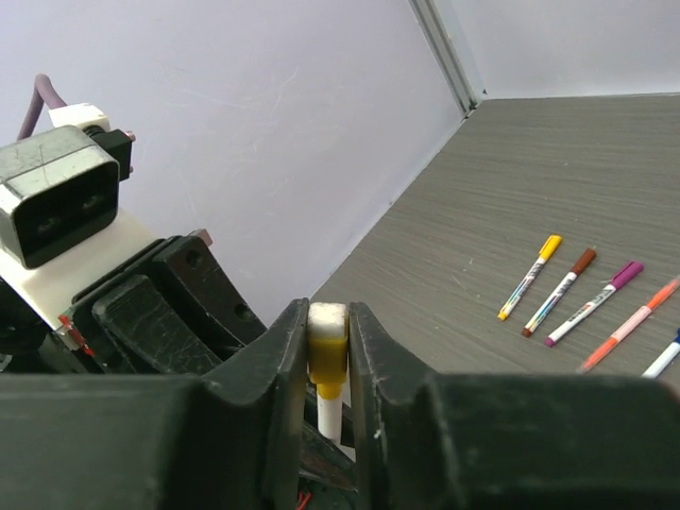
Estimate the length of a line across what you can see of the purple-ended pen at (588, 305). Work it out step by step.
Physical span: about 14.1 cm
Endpoints: (545, 343), (639, 262)
Span in pixels = sqrt((639 - 545)^2 + (343 - 262)^2) = 124 px
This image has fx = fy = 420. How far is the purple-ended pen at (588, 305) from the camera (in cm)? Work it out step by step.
Distance = focal length * physical span / span in pixels = 420 * 14.1 / 124 = 47.8 cm
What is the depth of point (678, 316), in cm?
42.4
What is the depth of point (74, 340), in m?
0.16
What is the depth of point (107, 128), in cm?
17.6
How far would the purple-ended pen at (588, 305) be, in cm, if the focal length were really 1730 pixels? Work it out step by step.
Distance = focal length * physical span / span in pixels = 1730 * 14.1 / 124 = 196.7 cm
